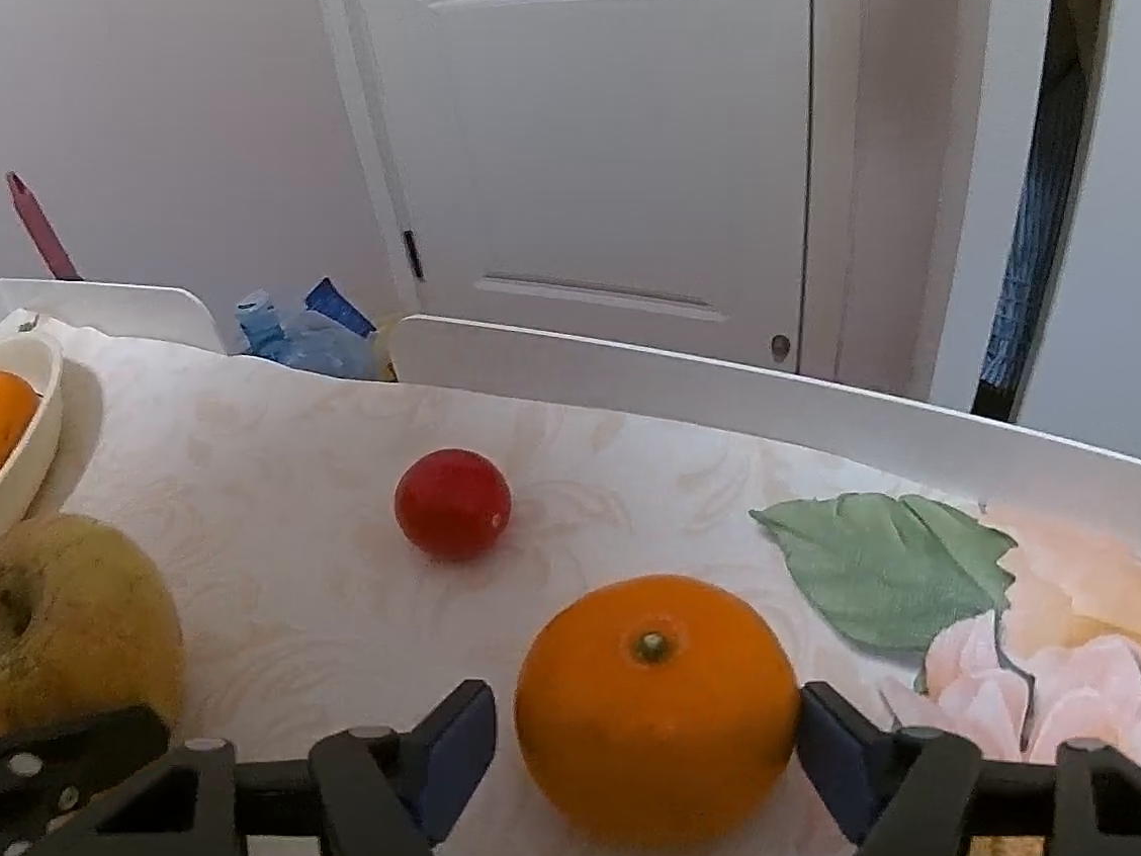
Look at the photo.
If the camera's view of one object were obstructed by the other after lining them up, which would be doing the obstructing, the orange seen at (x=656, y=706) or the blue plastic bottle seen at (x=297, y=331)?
the orange

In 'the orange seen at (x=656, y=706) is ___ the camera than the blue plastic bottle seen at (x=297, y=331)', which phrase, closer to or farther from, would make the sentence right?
closer to

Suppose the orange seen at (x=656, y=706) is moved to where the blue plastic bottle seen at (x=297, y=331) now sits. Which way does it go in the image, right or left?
left

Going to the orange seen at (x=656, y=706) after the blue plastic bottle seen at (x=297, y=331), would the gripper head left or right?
right

